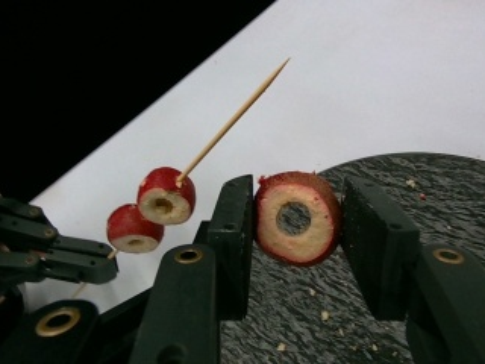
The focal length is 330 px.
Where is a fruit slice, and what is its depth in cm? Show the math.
Location: (294, 193)
Edges: (298, 172), (298, 264)
Span in pixels = 264 - 172 = 92 px
Real span ≈ 2.4 cm
Distance = focal length * real span / span in pixels = 330 * 2.4 / 92 = 8.6 cm
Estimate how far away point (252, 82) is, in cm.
38.1
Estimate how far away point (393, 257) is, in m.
0.070
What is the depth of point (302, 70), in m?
0.353
